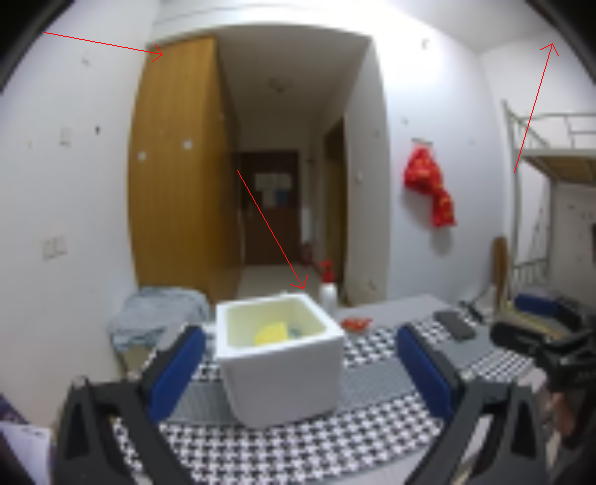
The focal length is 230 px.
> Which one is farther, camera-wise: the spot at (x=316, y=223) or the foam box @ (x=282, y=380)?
spot at (x=316, y=223)
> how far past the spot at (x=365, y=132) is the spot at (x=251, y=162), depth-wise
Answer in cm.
205
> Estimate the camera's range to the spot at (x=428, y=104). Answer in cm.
134
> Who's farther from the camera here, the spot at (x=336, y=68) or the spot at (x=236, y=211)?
spot at (x=236, y=211)
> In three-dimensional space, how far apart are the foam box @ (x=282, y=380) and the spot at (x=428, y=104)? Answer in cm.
208
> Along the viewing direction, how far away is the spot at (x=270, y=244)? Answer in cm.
411
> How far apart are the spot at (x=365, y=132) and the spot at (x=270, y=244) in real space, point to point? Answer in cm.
278
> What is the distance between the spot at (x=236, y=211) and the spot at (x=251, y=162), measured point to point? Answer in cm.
104
